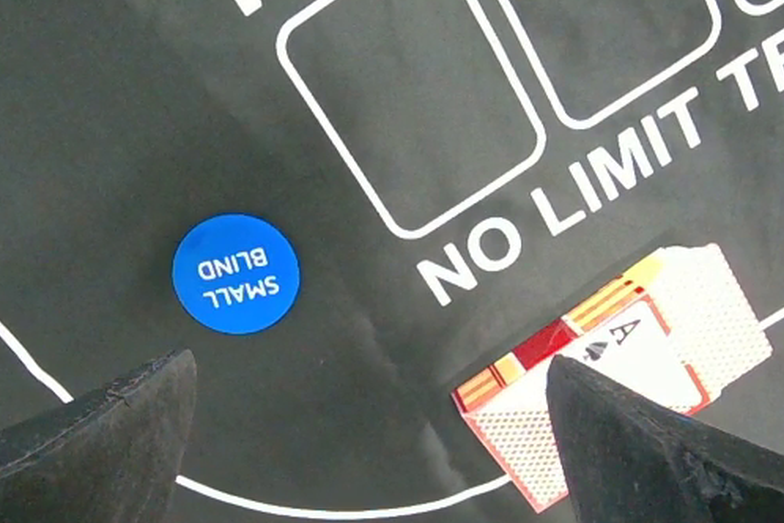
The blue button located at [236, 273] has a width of 4.9 cm.
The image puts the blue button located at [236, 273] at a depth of 24.3 cm.
